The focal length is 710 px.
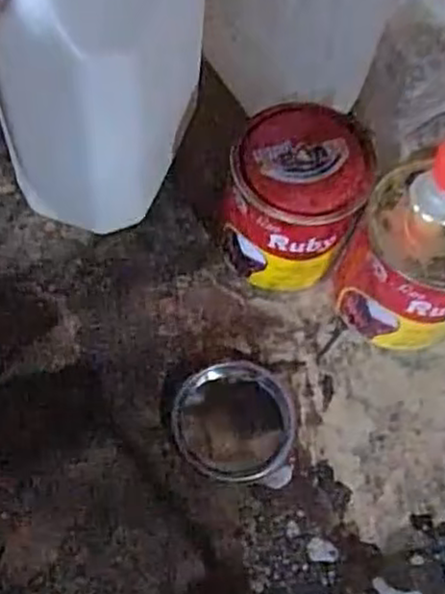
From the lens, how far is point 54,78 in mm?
520

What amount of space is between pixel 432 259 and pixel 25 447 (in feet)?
1.171

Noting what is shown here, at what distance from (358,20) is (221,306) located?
280 mm

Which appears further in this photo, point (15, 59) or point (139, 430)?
point (139, 430)

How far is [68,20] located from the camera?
469 mm

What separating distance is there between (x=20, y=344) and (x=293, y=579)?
301 mm

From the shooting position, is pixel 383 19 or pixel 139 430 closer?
pixel 139 430

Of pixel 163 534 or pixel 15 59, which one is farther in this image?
pixel 163 534

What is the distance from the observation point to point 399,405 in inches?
24.24

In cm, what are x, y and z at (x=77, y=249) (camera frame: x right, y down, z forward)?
(-13.7, -4.3, 65.8)

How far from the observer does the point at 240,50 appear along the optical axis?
70.2 centimetres

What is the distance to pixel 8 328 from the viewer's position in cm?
62.4

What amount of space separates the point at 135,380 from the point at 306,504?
6.92 inches

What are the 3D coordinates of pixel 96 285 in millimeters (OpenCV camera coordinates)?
(-116, -9, 645)

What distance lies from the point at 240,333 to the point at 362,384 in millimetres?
113

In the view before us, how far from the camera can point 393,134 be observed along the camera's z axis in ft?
2.308

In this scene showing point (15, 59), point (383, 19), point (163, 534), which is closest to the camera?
point (15, 59)

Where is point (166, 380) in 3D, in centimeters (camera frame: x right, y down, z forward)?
(-5.0, 7.3, 61.4)

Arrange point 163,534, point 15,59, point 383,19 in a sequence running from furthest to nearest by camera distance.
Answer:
point 383,19
point 163,534
point 15,59

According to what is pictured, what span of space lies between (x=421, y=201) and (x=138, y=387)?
270 mm

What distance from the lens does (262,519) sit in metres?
0.564

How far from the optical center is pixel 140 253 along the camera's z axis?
664mm

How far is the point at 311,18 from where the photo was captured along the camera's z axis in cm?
66.8
